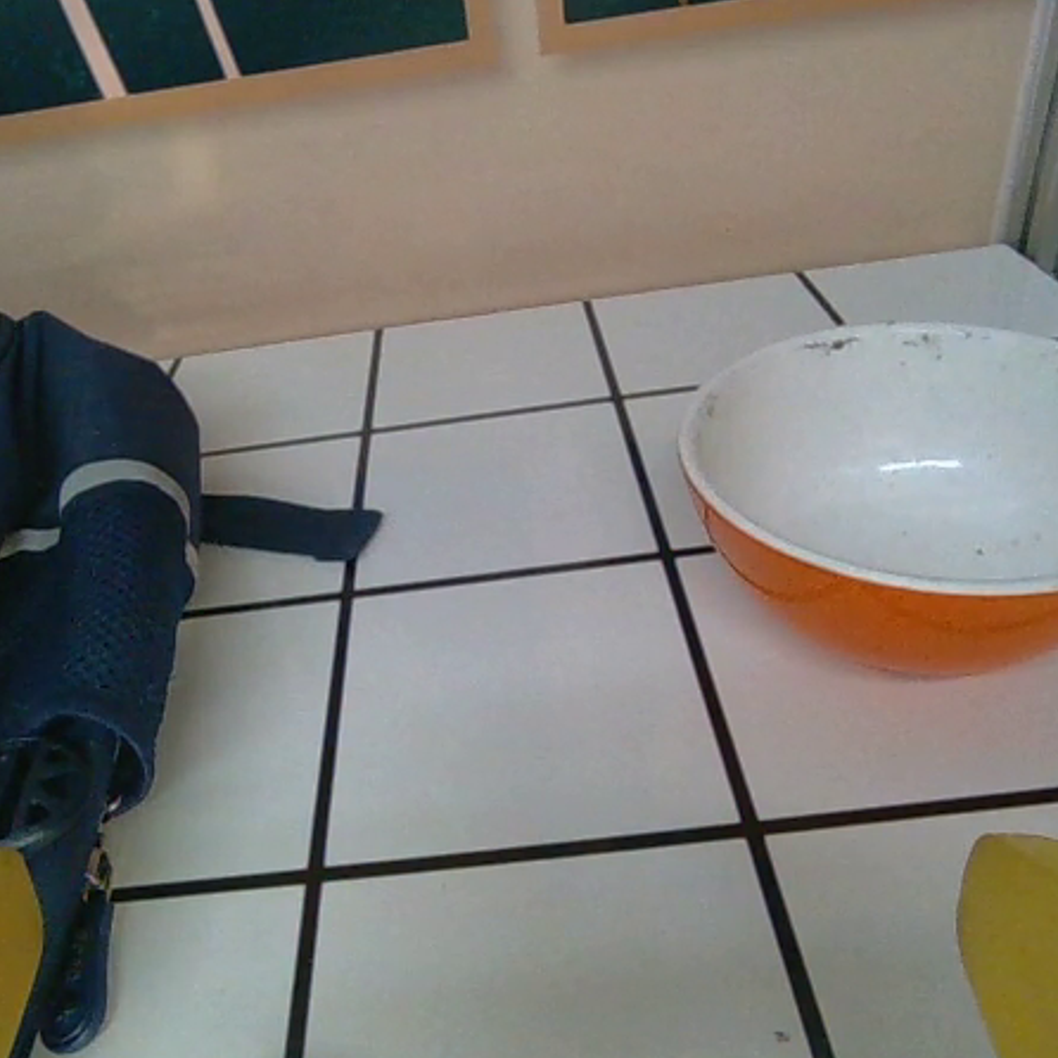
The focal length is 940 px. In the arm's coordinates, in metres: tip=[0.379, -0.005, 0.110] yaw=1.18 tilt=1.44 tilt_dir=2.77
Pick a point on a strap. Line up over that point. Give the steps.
Strap: at (292, 527)
Going straight down, the gripper lands: below the picture
Error right in the picture ~ -0.076 m
Error up in the picture ~ 0.215 m
Picture right, in the arm's axes = (cos(yaw), sin(yaw)) = (cos(1.18), sin(1.18)) = (0.381, 0.925)
Picture up, in the arm's axes = (-sin(yaw), cos(yaw)) = (-0.925, 0.381)
Move = error right * picture right + error up * picture up = -0.076 * (0.381, 0.925) + 0.215 * (-0.925, 0.381) = (-0.228, 0.012) m
Target = tip + move = (0.379, -0.005) + (-0.228, 0.012) = (0.151, 0.007) m
Distance to move = sqrt((-0.228)**2 + 0.012**2) = 0.228 m
Lined up before the move (within 0.02 m)? 0.228 >= 0.02, so no
